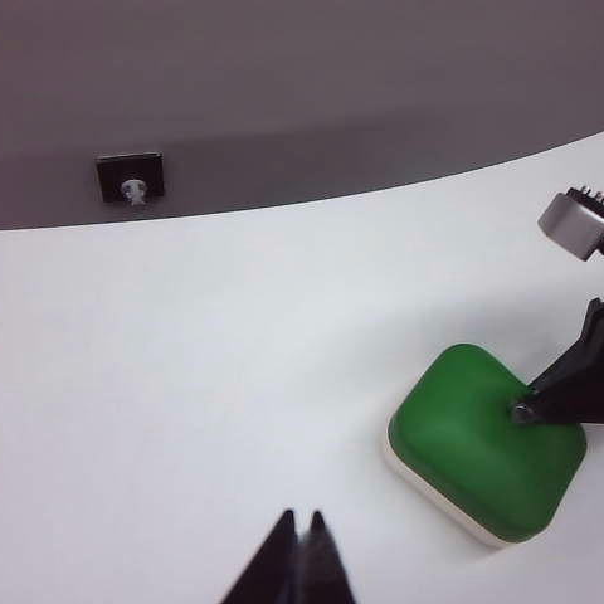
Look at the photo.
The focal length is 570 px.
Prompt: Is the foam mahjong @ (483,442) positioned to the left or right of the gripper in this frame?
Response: right

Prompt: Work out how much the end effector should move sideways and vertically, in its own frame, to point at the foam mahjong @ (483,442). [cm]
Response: 7.9 centimetres right and 14.4 centimetres down

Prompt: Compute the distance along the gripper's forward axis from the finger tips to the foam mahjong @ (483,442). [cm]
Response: ~17.9 centimetres

